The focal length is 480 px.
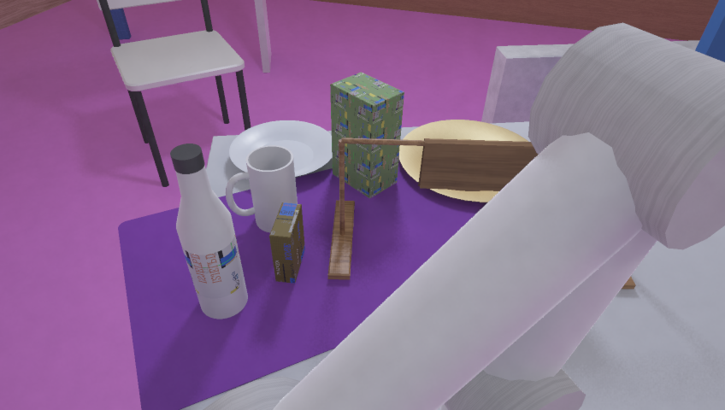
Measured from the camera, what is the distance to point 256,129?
91.1cm

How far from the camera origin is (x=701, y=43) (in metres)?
1.185

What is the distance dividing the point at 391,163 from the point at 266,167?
20.3 centimetres

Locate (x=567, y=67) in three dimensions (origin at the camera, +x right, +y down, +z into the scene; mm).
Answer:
(102, -68, 238)

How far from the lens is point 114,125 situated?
2.348 meters

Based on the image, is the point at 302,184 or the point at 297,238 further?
the point at 302,184

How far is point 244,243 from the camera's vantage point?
27.76 inches

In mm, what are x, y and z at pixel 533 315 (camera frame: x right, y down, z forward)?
(84, 54, 235)

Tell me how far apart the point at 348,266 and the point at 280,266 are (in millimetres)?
93

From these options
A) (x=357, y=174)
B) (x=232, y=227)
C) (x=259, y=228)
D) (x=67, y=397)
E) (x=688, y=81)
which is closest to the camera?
(x=688, y=81)

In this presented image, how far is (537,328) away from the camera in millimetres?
277

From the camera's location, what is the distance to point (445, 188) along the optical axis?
63.7 cm

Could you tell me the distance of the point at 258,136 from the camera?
2.975 feet

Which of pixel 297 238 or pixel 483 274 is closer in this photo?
pixel 483 274

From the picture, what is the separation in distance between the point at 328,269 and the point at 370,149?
0.647 ft

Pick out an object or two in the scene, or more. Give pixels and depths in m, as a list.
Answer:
- bottle (208, 237): 0.514 m
- mug (266, 184): 0.663 m
- plate (290, 136): 0.920 m
- box (287, 243): 0.598 m

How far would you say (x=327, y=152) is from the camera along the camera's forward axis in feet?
2.826

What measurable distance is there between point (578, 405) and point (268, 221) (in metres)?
0.492
